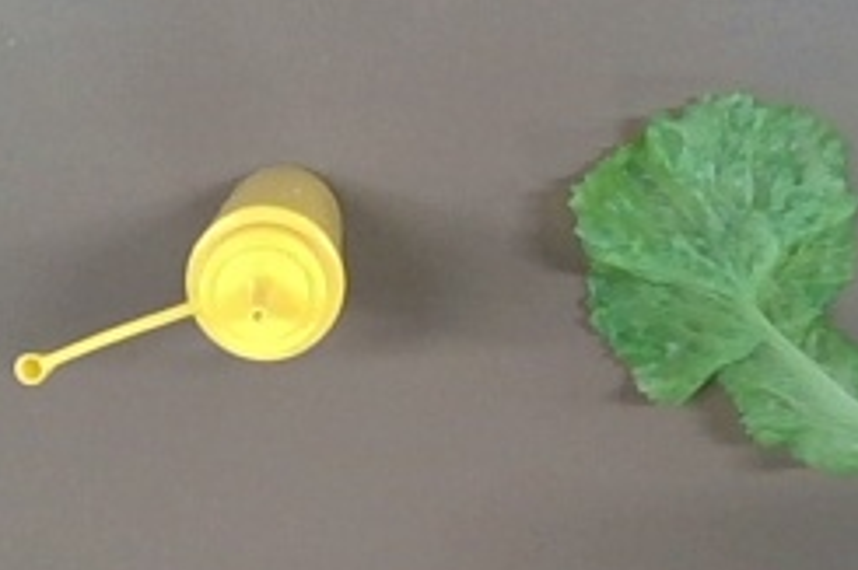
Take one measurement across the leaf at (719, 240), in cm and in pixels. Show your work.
Physical size ≈ 13.9 cm
Opposite edges: (681, 109), (778, 445)
Size in pixels = √((778 − 681)² + (445 − 109)²) = 350 px
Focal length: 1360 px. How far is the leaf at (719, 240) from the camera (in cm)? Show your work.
Distance from the camera = focal length × physical size ÷ size in pixels = 1360 × 13.9 ÷ 350 = 54.0 cm
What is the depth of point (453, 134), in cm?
53.8
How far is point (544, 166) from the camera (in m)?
0.541
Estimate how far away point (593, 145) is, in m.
0.539
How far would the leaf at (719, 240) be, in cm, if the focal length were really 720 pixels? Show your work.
Distance from the camera = focal length × physical size ÷ size in pixels = 720 × 13.9 ÷ 350 = 28.6 cm
